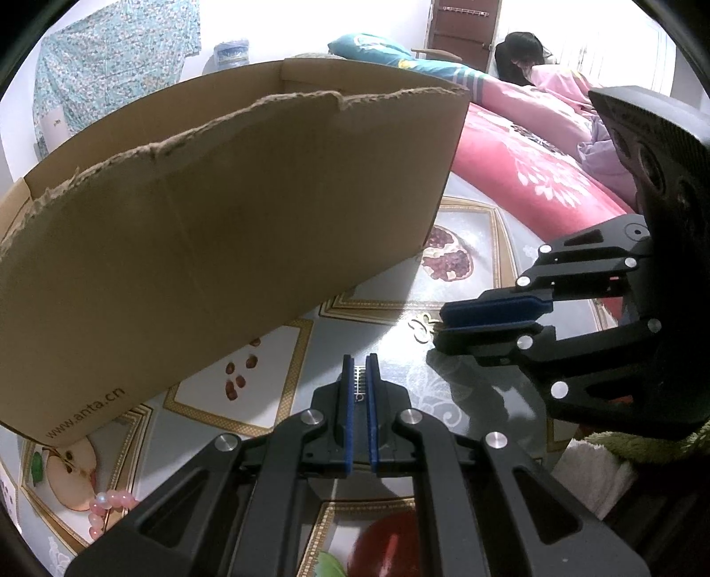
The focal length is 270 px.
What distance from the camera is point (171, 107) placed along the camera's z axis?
0.163m

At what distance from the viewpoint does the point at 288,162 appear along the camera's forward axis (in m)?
0.076

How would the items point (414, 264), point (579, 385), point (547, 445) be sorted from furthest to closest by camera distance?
point (414, 264), point (547, 445), point (579, 385)

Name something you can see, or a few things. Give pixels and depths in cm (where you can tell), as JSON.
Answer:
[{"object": "pink bead bracelet", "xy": [104, 510]}, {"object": "brown cardboard box", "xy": [222, 213], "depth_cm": 7.4}, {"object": "white towel", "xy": [590, 479]}, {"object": "person", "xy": [527, 57]}]

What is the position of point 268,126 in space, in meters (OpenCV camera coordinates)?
(-0.024, -0.048, 0.062)

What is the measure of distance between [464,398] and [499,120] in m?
0.546

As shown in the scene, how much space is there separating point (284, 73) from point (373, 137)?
21.6cm

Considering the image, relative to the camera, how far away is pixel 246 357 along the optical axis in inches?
5.10

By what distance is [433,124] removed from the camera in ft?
0.329

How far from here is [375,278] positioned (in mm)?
168

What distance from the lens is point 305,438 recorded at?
71 mm

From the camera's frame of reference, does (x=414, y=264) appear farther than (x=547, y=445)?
Yes

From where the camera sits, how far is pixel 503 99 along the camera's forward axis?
0.432m

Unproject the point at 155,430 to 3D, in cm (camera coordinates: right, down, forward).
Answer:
(-10.1, 6.6, 9.8)

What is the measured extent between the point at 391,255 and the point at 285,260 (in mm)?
75

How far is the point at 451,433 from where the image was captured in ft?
0.230

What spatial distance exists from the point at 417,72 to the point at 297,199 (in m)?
0.110

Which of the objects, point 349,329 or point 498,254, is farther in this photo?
point 498,254
